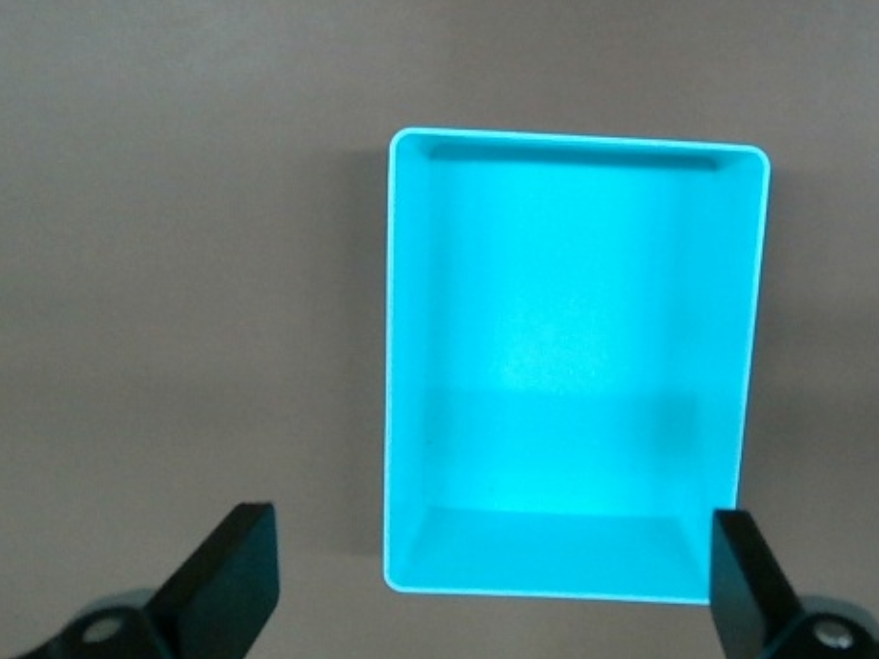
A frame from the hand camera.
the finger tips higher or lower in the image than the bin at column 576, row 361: Lower.
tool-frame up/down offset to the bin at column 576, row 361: 64 millimetres down.
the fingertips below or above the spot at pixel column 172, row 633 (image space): Above.
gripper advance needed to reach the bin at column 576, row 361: 379 millimetres.
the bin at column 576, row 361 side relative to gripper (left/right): Right.
